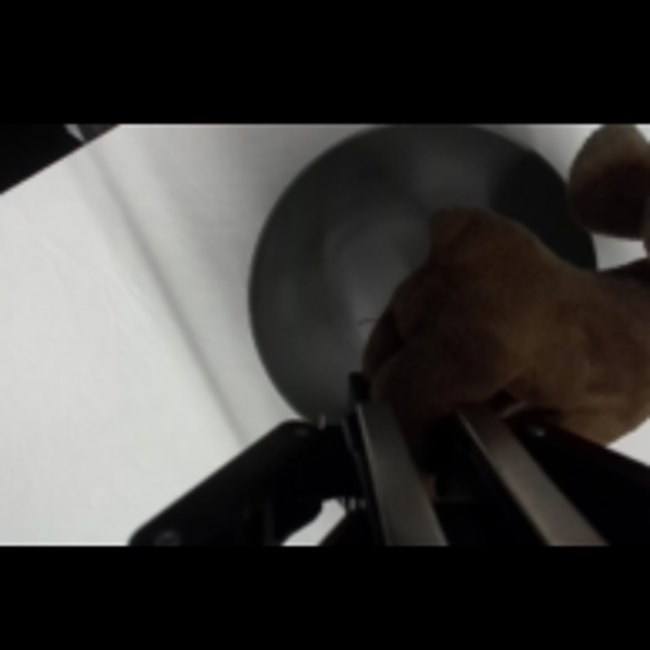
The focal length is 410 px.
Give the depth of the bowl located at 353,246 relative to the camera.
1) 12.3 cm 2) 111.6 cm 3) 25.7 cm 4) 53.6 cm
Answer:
3
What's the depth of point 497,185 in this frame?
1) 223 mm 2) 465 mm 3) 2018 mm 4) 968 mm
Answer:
1
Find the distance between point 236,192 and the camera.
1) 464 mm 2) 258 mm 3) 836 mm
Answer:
2
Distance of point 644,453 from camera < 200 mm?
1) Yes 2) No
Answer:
2
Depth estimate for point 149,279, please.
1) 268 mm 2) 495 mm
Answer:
1
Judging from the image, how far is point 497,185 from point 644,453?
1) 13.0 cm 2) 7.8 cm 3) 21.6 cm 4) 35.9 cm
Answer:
3
